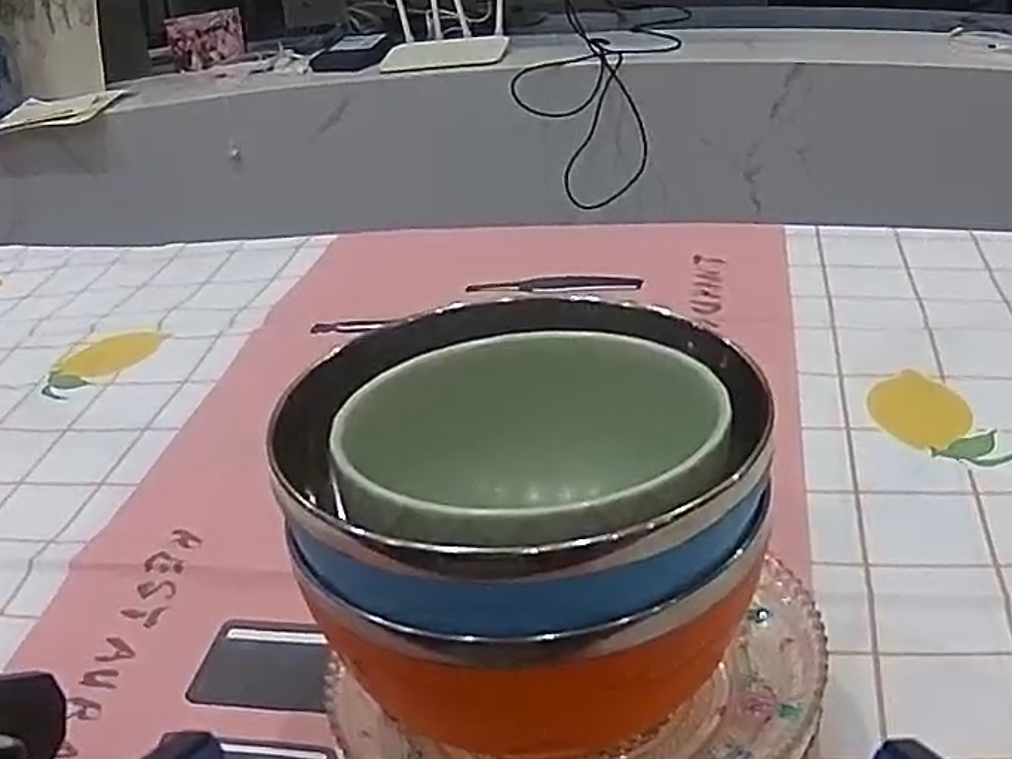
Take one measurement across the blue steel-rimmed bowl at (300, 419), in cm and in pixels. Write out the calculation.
True span ≈ 12.1 cm
Edges: (274, 485), (771, 400)
Span in the image = sqrt((771 - 274)^2 + (485 - 400)^2) = 504 px
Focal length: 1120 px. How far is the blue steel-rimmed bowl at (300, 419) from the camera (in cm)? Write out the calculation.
Depth = focal length * true span / span in the image = 1120 * 12.1 / 504 = 26.9 cm
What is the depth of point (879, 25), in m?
1.650
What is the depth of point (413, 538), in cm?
24.2
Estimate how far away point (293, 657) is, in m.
0.374
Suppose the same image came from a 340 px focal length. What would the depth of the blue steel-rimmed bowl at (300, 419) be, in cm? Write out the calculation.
Depth = focal length * true span / span in the image = 340 * 12.1 / 504 = 8.2 cm
